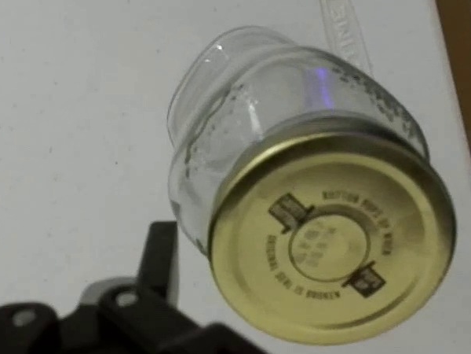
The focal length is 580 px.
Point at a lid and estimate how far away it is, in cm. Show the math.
Position in the image: (334, 224)
Edges: (263, 330), (398, 140)
Size in the image = √((398 − 263)² + (330 − 140)²) = 233 px
True size ≈ 6.3 cm
Distance = focal length × true size ÷ size in the image = 580 × 6.3 ÷ 233 = 15.7 cm
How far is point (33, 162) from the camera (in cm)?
31.7
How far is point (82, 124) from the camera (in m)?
0.313
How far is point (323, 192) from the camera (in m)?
0.146
